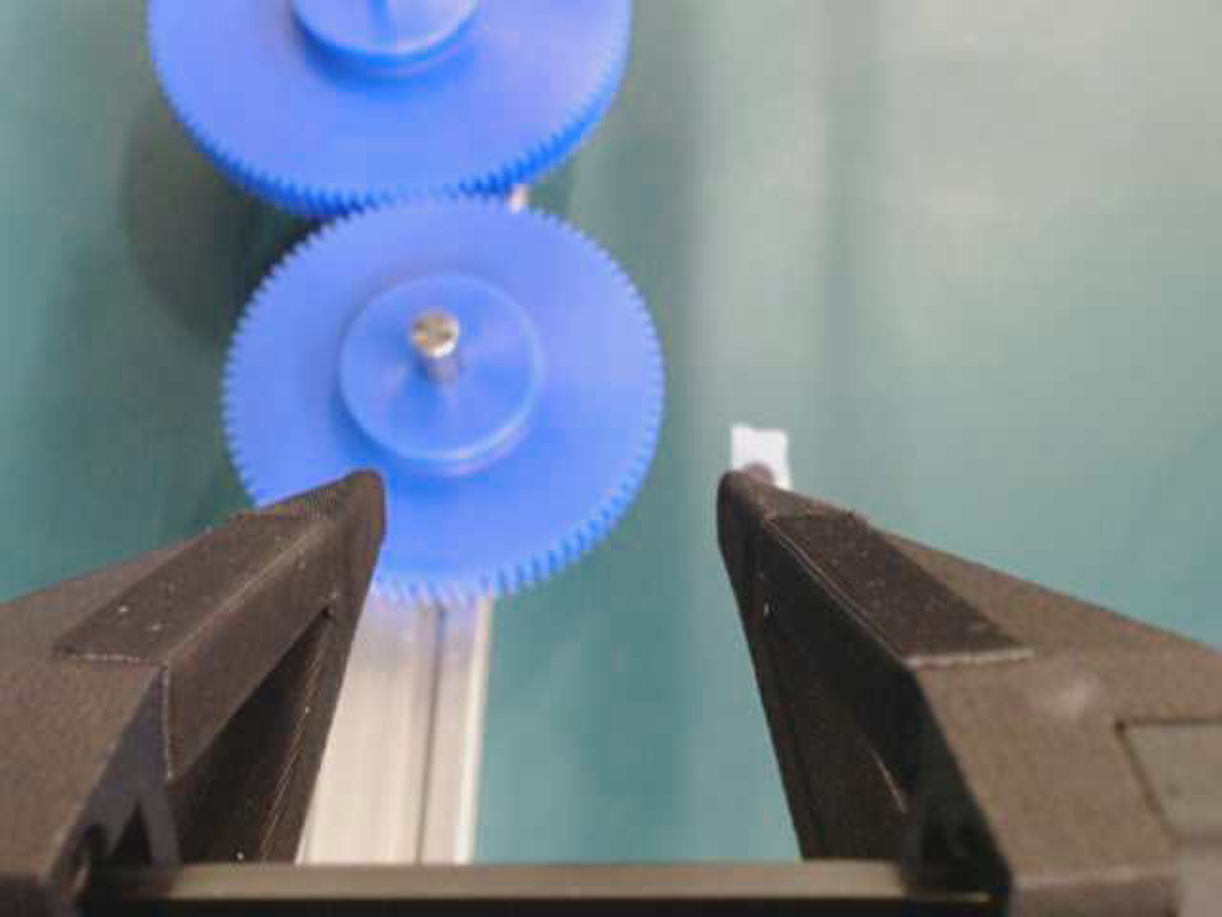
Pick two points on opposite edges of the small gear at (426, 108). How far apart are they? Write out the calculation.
Actual size ~ 13.3 cm
Edges: (172, 108), (608, 108)
Size in pixels = 608 - 172 = 436 px
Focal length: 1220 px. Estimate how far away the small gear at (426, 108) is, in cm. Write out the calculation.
Distance from the camera = focal length * actual size / size in pixels = 1220 * 13.3 / 436 = 37.2 cm
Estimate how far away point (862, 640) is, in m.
0.11
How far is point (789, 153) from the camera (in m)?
0.42
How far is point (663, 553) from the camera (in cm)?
35.5
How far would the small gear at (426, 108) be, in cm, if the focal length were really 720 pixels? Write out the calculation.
Distance from the camera = focal length * actual size / size in pixels = 720 * 13.3 / 436 = 22.0 cm
